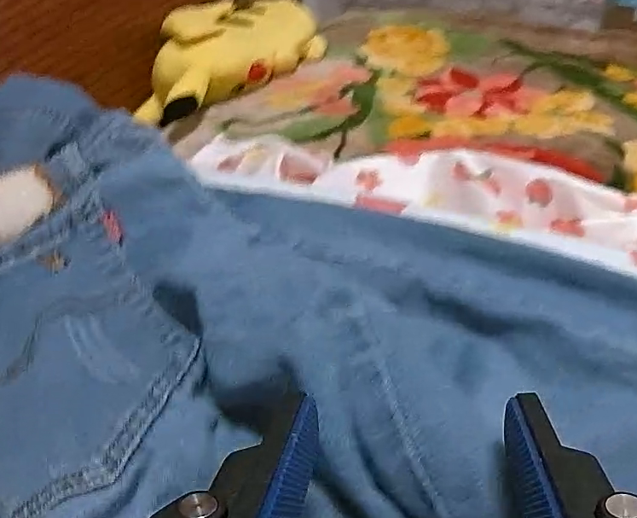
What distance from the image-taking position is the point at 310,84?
0.993 m

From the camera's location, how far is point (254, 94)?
0.989 metres

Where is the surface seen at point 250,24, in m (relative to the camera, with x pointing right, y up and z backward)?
(-0.153, 0.482, -1.042)

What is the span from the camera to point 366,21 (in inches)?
49.43

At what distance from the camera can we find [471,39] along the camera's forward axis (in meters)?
1.082

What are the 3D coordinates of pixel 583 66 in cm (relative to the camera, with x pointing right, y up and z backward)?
(50.5, 38.5, -91.8)

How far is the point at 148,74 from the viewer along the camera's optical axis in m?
1.090

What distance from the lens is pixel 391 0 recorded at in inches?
81.53

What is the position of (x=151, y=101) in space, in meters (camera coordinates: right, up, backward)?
(-0.363, 0.331, -1.084)

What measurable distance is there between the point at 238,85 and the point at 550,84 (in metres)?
0.581

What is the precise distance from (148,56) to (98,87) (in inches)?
5.67

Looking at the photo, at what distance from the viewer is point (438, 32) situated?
1.135 m

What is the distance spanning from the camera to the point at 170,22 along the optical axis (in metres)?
1.004

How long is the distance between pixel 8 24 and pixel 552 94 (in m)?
0.967

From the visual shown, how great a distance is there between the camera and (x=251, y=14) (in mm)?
1062

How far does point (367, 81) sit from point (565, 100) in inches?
14.24

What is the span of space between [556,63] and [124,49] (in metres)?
0.872
